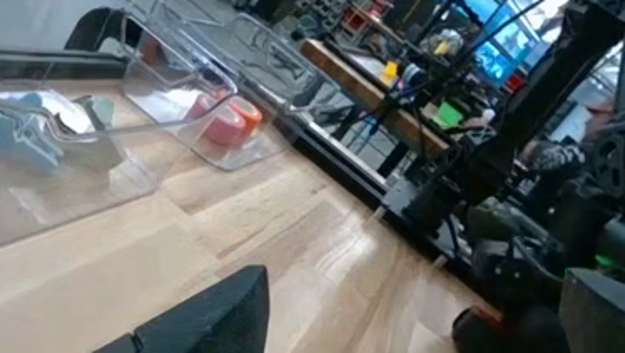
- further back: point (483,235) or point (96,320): point (483,235)
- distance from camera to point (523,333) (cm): 51
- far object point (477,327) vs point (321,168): point (321,168)
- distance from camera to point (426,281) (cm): 67
